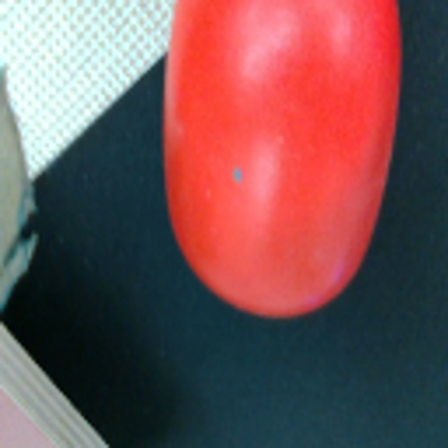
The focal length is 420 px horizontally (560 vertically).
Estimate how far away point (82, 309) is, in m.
0.149
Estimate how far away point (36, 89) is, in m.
0.117
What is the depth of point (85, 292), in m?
0.146
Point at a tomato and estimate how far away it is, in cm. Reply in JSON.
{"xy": [281, 148], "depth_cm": 8.2}
